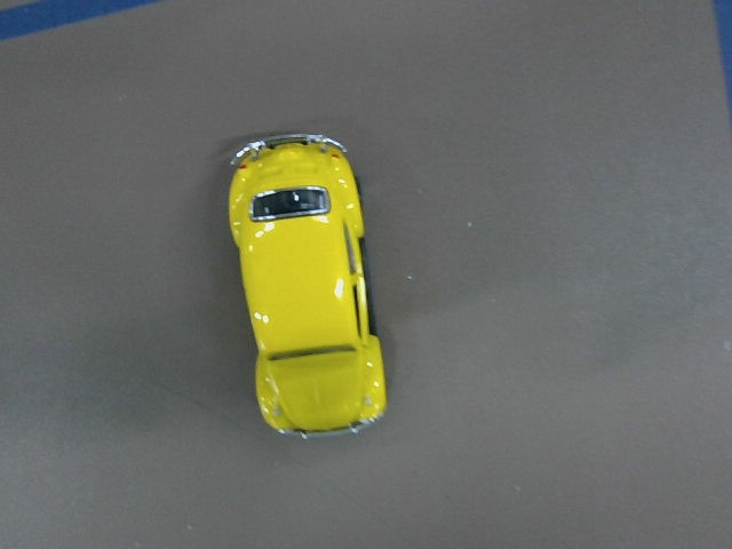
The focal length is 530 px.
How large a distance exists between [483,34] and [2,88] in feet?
0.618

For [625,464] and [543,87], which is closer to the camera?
[543,87]

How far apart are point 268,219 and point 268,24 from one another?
0.081m

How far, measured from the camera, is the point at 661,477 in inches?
8.99

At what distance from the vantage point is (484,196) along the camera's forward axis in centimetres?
21.1

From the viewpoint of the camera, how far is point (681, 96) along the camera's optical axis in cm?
20.7

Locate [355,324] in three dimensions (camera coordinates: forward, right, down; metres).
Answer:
(0.182, -0.004, 0.018)

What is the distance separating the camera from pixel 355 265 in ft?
0.606

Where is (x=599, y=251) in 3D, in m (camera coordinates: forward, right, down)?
(0.215, 0.095, -0.009)

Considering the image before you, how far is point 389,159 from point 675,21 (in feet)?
0.403

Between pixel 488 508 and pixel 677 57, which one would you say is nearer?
pixel 677 57

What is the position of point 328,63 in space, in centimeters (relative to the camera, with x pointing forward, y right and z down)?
(20.4, -1.4, -8.1)

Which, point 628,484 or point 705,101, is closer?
point 705,101

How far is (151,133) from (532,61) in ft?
0.497

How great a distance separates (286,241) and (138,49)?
0.101 m

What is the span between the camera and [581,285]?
21.6 cm

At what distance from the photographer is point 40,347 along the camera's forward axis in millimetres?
220

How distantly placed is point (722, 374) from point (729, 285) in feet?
0.125

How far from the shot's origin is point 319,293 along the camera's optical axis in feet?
0.583

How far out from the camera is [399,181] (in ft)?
0.689

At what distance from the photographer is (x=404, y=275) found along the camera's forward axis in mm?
215
